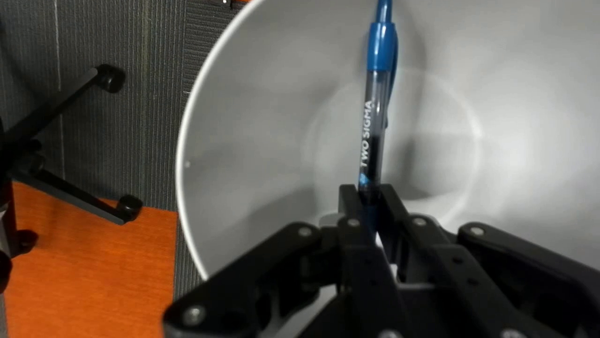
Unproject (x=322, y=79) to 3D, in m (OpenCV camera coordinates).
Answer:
(0.009, -0.040, 0.153)

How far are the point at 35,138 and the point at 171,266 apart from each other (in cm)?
52.9

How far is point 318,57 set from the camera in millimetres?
139

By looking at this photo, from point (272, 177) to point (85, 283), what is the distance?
1.246 meters

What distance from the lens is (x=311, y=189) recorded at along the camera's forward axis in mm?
180

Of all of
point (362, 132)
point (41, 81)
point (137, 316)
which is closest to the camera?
point (362, 132)

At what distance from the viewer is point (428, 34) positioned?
14.4 cm

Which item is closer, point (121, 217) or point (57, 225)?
point (121, 217)

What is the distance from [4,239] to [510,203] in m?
1.217

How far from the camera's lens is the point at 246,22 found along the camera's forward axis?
0.101 m

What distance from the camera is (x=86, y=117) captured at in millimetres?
947

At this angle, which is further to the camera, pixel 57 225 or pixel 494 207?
pixel 57 225

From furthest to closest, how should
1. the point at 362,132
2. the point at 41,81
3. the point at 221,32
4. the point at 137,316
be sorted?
1. the point at 137,316
2. the point at 41,81
3. the point at 221,32
4. the point at 362,132

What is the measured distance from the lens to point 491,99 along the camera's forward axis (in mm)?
160

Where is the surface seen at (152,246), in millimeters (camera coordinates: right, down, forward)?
(-458, 233, 1050)

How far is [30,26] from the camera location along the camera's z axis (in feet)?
2.928

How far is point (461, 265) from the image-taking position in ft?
0.312

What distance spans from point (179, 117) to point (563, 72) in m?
0.905

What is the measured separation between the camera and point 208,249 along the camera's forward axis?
13.6 centimetres

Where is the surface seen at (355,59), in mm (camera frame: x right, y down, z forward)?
(24, -49, 154)

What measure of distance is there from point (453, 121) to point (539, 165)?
0.042 meters

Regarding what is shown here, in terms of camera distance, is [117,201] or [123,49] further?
[117,201]

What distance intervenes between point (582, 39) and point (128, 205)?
41.69 inches
